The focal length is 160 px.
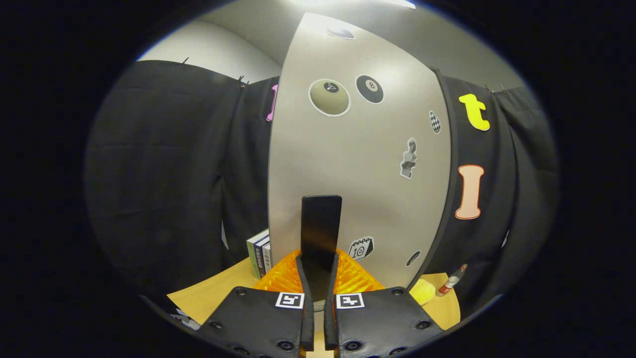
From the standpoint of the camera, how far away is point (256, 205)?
2.674 ft

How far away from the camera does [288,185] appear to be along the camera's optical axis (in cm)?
13.4

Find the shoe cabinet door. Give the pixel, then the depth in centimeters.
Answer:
[357, 164], 16.2 centimeters

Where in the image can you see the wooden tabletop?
(208, 298)

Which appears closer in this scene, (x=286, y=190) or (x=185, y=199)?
(x=286, y=190)

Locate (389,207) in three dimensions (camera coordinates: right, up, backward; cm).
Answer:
(8.5, -3.2, -19.1)

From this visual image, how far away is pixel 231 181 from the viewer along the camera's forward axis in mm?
839

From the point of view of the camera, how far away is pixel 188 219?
668 mm

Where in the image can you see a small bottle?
(451, 281)

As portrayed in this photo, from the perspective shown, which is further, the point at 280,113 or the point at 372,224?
the point at 372,224

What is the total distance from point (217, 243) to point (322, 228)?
1001 millimetres

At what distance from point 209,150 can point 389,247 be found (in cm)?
97.4

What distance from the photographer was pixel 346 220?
0.17m

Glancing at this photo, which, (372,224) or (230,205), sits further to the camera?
(230,205)

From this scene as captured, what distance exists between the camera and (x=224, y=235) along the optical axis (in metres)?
0.87

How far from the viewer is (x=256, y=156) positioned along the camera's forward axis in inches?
31.57

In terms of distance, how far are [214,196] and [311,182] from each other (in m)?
0.91

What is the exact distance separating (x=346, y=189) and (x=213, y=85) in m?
1.14

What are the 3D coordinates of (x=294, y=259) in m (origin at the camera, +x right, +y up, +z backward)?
(-0.023, -0.071, -0.123)

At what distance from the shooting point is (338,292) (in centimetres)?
7.8
